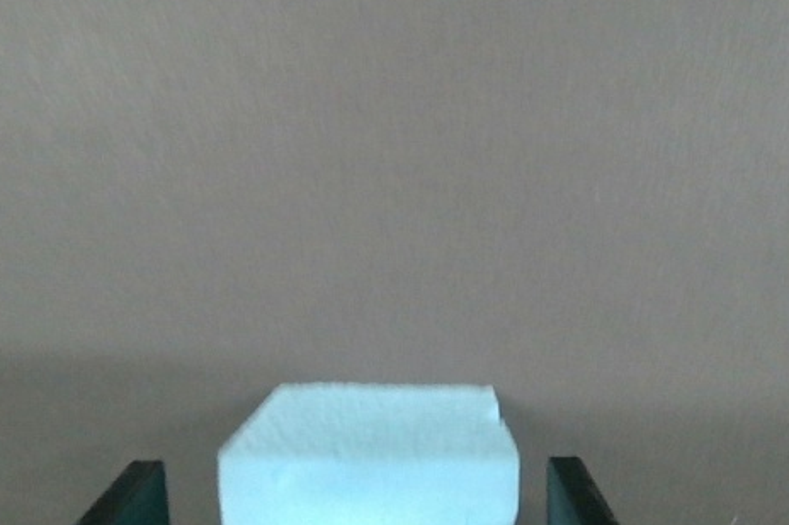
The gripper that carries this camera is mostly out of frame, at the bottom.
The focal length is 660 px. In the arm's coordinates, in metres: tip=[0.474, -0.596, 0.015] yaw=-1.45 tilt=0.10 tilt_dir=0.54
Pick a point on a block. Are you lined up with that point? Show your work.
Block: pixel (364, 520)
Where the gripper would land: (360, 502)
Offset right in the picture ≈ 0.004 m
Offset up in the picture ≈ 0.007 m (measured parallel to the ground, though from here the point appears below the landing spot)
Picture right, in the arm's axes = (cos(yaw), sin(yaw)) = (cos(-1.45), sin(-1.45)) = (0.121, -0.993)
Picture up, in the arm's axes = (-sin(yaw), cos(yaw)) = (0.993, 0.121)
Move = offset right × picture right + offset up × picture up = 0.004 × (0.121, -0.993) + 0.007 × (0.993, 0.121) = (0.007, -0.003) m
Target = tip + move = (0.474, -0.596) + (0.007, -0.003) = (0.481, -0.599) m
Distance to move = √(0.007² + (-0.003)²) = 0.008 m
Lined up (within 0.02 m)? 0.008 < 0.02, so yes
